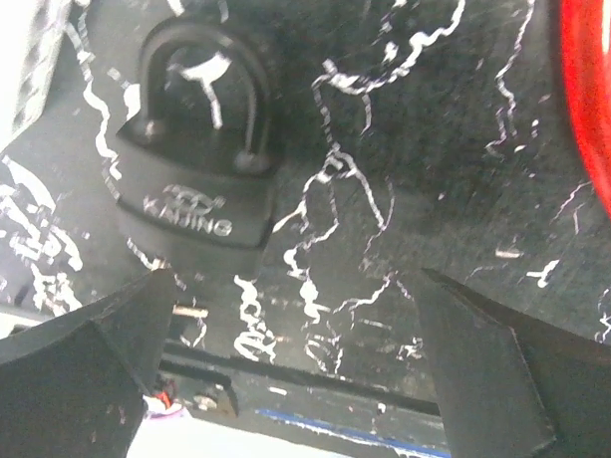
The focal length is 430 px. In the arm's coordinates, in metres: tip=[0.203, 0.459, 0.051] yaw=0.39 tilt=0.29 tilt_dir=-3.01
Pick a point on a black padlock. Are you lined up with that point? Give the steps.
Black padlock: at (194, 200)
Where the gripper would land: (301, 212)
Gap right in the image ≈ -0.028 m
Gap up in the image ≈ 0.023 m
Image right, in the arm's axes = (cos(yaw), sin(yaw)) = (cos(0.39), sin(0.39)) = (0.925, 0.380)
Image up, in the arm's axes = (-sin(yaw), cos(yaw)) = (-0.380, 0.925)
Move = gap right × image right + gap up × image up = -0.028 × (0.925, 0.380) + 0.023 × (-0.380, 0.925) = (-0.035, 0.011) m
Target = tip + move = (0.203, 0.459) + (-0.035, 0.011) = (0.168, 0.470) m
Length of the move = √((-0.035)² + 0.011²) = 0.037 m
Lined up (within 0.02 m)? 0.037 ≥ 0.02, so no
